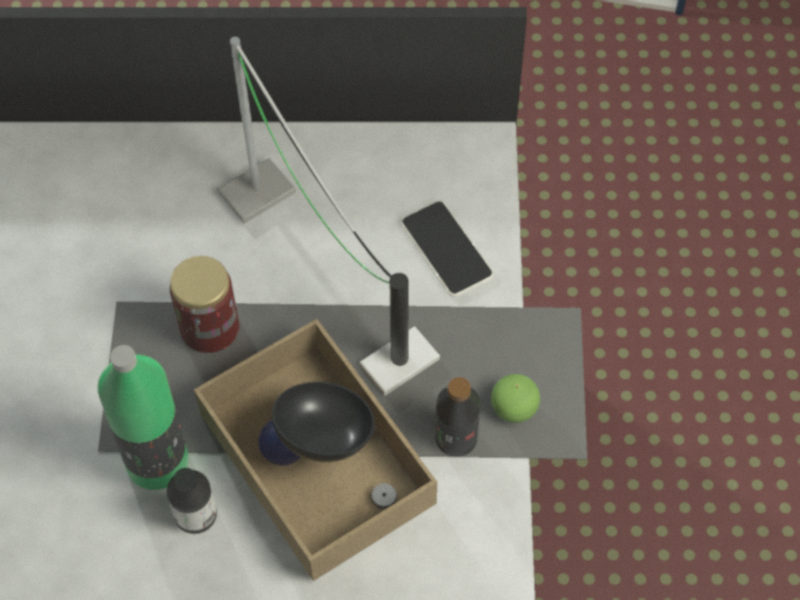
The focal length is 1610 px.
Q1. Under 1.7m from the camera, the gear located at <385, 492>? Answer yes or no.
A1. No

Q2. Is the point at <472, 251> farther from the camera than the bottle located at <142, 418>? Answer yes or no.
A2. Yes

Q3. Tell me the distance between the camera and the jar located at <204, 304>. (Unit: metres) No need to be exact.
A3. 2.2m

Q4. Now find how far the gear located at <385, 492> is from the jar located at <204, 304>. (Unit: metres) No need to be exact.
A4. 0.4m

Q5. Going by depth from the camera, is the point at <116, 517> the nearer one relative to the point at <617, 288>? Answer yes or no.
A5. Yes

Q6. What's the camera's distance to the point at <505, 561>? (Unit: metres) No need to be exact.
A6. 2.2m

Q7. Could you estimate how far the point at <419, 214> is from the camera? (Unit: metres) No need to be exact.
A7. 2.4m

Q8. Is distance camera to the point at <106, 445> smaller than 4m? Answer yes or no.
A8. Yes

